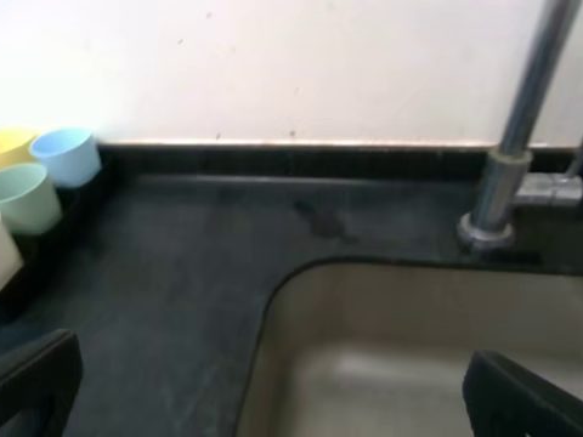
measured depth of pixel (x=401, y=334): 430 millimetres.
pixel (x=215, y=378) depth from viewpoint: 332 millimetres.
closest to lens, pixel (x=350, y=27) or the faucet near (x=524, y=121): The faucet near (x=524, y=121).
